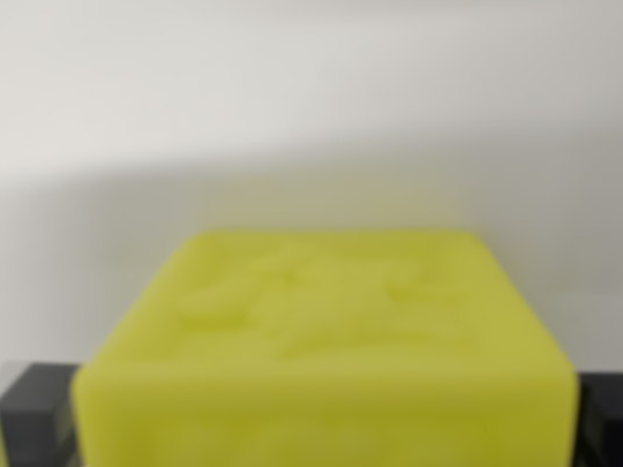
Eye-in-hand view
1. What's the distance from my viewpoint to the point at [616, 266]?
Maybe 4.4 inches.
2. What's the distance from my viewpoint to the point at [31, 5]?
Maybe 4.0 inches.
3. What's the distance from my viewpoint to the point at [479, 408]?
Maybe 2.6 inches.
